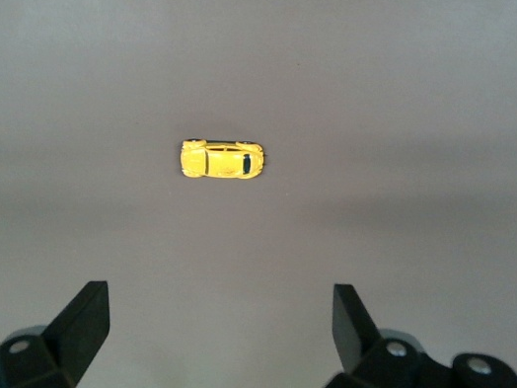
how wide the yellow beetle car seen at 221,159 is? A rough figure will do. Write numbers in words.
Forty-four millimetres.
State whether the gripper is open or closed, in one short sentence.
The gripper is open, with its two fingers wide apart.
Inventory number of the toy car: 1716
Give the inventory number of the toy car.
Inventory number 1716
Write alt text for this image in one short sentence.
A yellow toy car sits on a plain grey surface beyond two black gripper fingers.
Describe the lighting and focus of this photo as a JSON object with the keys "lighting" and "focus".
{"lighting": "soft and somewhat dim", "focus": "mostly clear"}
